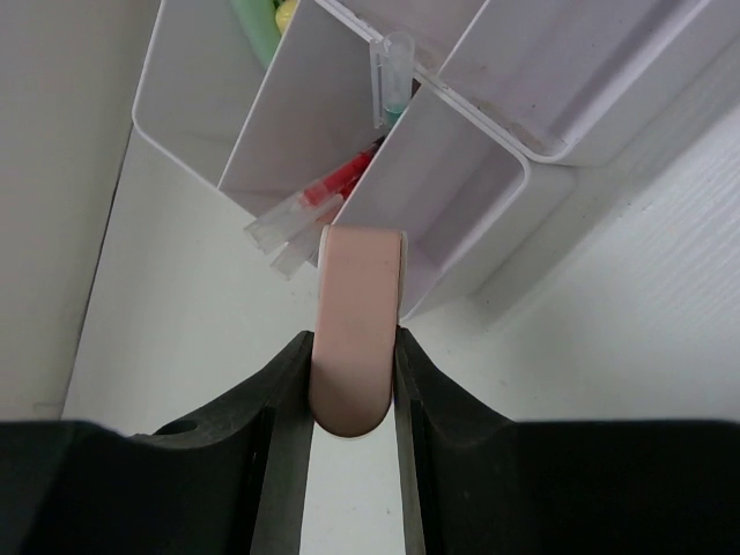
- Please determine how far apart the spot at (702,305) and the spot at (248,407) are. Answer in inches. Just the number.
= 7.9
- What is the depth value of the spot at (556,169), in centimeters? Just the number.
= 17.7
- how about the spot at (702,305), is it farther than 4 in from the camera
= Yes
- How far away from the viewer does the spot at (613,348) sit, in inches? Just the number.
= 8.7
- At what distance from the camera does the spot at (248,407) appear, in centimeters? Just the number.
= 8.5
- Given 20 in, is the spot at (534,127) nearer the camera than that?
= Yes
